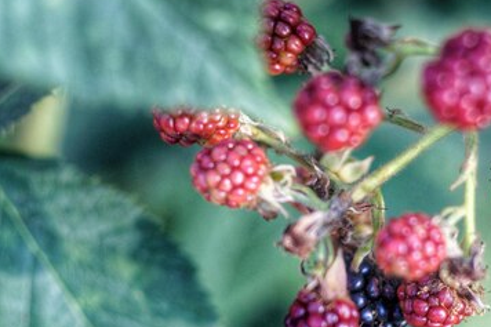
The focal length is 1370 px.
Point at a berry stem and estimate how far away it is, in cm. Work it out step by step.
Pixel: (471, 189)
Edge pixels: (468, 253), (472, 131)
Apparent size = √((472 − 468)² + (253 − 131)²) = 122 px
Physical size ≈ 2.0 cm
Distance from the camera = focal length × physical size ÷ apparent size = 1370 × 2.0 ÷ 122 = 22.5 cm
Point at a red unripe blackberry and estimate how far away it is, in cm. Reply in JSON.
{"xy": [473, 80], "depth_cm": 20.1}
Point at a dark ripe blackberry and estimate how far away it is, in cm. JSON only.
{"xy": [371, 316], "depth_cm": 24.9}
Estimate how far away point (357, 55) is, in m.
0.22
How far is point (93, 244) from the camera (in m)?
0.28
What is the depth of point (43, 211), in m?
0.28
